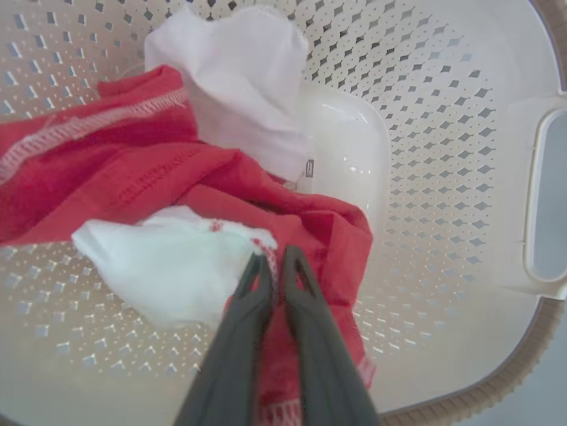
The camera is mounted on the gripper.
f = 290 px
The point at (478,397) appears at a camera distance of 12 cm.
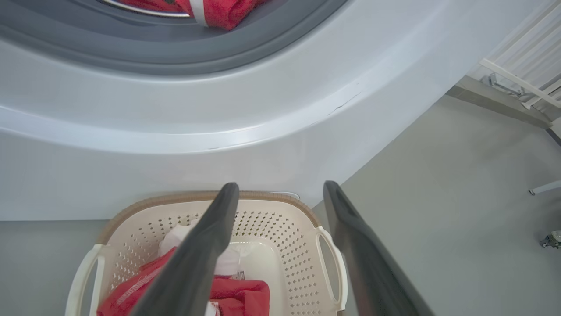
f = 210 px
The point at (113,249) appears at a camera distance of 25 cm.
